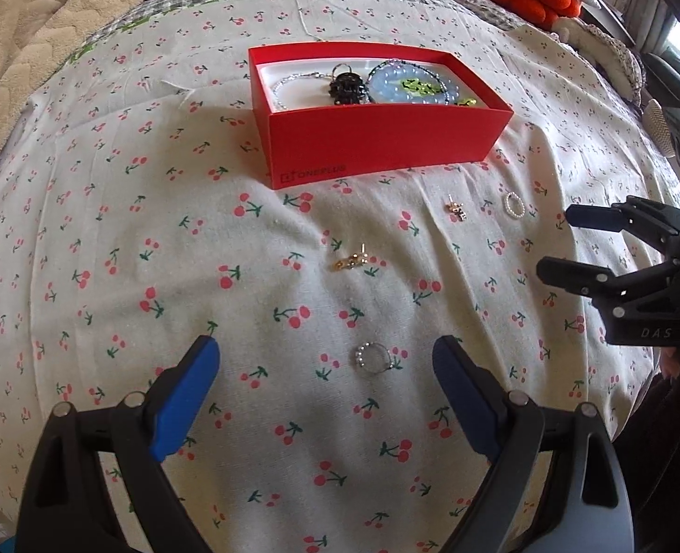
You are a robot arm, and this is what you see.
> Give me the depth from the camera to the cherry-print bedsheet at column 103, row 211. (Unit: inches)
5.6 in from the camera.
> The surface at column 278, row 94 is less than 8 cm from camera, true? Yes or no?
No.
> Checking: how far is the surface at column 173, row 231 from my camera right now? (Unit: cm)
Around 14.2 cm.
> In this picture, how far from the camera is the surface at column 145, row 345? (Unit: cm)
Maybe 12.1 cm.
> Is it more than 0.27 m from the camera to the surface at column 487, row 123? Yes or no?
No.
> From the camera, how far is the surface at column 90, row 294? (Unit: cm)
I'd estimate 12.4 cm.
